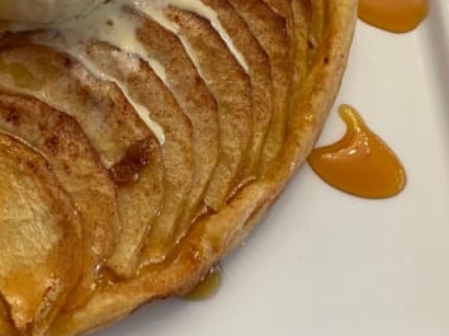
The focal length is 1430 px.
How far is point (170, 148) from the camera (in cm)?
37.4
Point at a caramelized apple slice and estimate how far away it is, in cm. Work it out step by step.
Pixel: (99, 128)
Endpoints: (23, 47), (155, 214)
Size in pixels = √((155 - 23)² + (214 - 47)²) = 213 px
Physical size ≈ 5.5 cm
Depth = focal length × physical size / size in pixels = 1430 × 5.5 / 213 = 36.9 cm
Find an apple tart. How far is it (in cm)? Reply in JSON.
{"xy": [89, 99], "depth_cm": 37.4}
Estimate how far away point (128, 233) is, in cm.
36.5
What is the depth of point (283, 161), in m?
0.380
